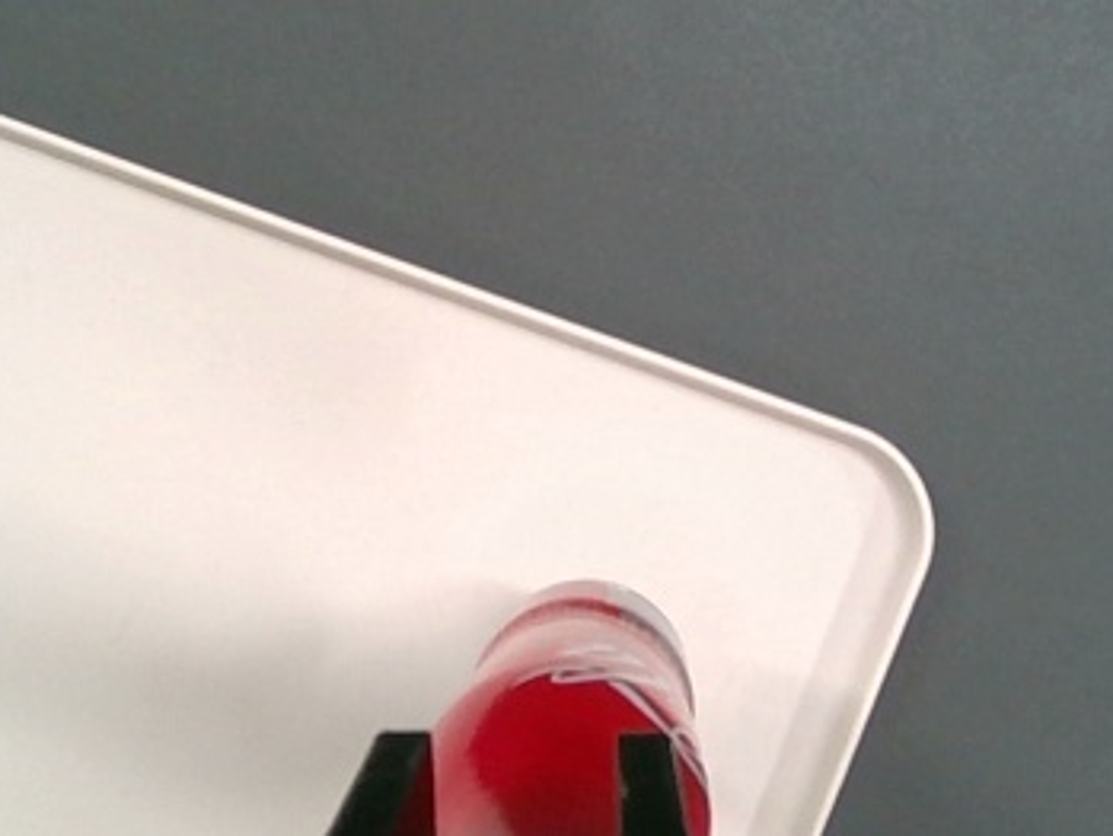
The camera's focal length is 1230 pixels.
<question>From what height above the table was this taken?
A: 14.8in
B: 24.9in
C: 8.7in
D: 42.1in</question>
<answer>A</answer>
